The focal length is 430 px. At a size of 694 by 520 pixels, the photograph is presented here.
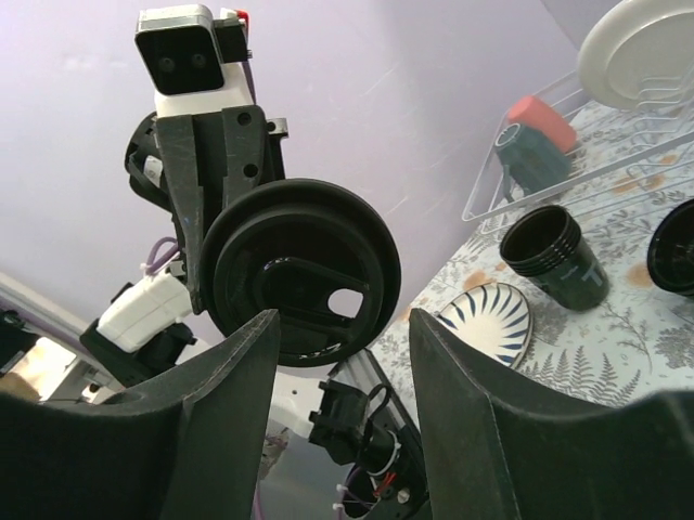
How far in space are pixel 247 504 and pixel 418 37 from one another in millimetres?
837

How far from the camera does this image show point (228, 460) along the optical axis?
8.6 centimetres

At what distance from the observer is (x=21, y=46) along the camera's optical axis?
0.638m

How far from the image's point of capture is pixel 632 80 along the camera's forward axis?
574mm

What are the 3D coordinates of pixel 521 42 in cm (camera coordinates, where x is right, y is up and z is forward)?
(33.7, 43.1, 81.9)

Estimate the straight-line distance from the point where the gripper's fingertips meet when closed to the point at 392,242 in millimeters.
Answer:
49

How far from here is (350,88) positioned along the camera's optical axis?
769 mm

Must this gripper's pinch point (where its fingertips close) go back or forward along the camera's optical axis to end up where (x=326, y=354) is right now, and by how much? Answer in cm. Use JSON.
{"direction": "forward", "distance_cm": 3.9}

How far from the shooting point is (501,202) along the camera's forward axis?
843mm

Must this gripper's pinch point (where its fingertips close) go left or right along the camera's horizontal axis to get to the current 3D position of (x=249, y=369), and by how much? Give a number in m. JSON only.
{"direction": "left", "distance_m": 0.022}

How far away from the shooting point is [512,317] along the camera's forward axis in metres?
0.596

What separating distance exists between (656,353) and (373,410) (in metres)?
0.417

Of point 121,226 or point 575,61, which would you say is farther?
point 575,61

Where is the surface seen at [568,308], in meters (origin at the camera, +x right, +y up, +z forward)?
(0.274, -0.054, 0.524)

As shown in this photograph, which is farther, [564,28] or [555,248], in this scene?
[564,28]

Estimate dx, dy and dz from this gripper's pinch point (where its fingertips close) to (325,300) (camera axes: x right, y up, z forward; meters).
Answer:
(-0.008, 0.004, 0.034)

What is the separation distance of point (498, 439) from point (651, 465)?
2.7 cm

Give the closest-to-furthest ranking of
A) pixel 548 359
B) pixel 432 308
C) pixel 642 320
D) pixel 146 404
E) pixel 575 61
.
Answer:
pixel 146 404, pixel 642 320, pixel 548 359, pixel 432 308, pixel 575 61

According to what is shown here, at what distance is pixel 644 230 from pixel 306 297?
0.522 meters

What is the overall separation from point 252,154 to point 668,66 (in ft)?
1.964

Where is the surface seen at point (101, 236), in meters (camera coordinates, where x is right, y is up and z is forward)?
(-0.421, 0.048, 0.724)

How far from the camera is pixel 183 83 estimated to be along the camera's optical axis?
9.91 inches

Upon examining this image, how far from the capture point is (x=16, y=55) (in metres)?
0.639

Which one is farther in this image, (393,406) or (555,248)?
(393,406)

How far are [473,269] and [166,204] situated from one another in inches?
22.06

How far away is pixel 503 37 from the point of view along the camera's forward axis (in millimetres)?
808

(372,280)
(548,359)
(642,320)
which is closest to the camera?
(372,280)
